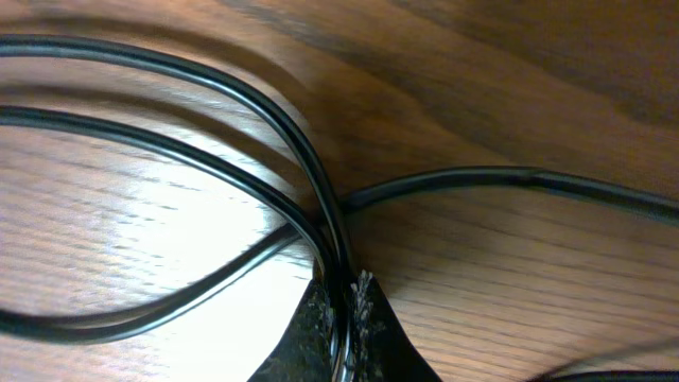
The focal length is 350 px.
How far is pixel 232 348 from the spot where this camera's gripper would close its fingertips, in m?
0.04

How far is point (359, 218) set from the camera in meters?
0.09

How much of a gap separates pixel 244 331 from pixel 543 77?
10.4 centimetres

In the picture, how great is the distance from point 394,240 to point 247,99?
5.1 centimetres

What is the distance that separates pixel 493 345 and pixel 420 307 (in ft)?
0.09

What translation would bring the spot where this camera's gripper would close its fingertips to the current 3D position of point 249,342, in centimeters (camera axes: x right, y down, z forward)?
(-2.6, 1.2, 1.0)

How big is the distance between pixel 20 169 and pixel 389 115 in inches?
3.75

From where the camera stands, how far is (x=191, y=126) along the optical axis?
83 millimetres

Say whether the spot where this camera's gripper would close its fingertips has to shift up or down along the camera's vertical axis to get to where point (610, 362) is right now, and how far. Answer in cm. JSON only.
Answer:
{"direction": "down", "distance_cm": 1.8}

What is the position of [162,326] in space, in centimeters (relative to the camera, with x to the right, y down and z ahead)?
(-5.3, 4.2, 10.5)

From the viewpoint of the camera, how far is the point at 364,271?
0.09 m

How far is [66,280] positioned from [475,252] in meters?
0.12

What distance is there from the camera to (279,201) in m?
0.09

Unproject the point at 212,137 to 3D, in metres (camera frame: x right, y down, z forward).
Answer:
(-0.030, -0.013, 0.084)

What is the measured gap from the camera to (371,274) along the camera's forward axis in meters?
0.09

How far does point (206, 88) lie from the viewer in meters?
0.08

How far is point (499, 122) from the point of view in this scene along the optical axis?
0.264 ft

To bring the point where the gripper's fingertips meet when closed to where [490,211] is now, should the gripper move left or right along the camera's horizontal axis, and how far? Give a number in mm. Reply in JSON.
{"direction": "right", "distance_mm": 40}

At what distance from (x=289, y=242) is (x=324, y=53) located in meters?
0.05

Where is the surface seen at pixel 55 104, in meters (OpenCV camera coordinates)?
(-0.068, -0.020, 0.082)

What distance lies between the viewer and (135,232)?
3.68 inches

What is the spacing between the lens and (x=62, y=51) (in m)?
0.08
